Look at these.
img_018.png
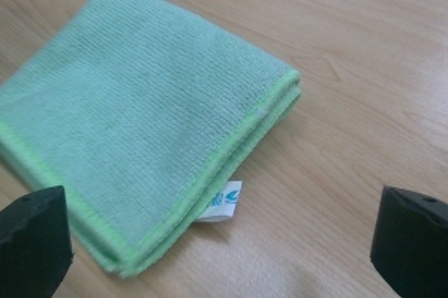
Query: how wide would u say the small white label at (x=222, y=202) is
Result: Approximately 1.1 cm.
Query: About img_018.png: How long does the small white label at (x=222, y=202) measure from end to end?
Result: Approximately 2.0 cm.
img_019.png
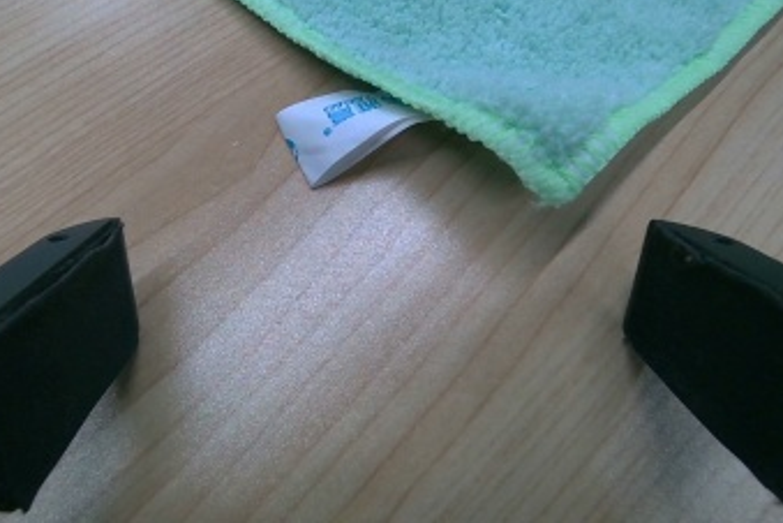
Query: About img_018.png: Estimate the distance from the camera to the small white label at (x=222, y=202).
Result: Approximately 14.0 cm.
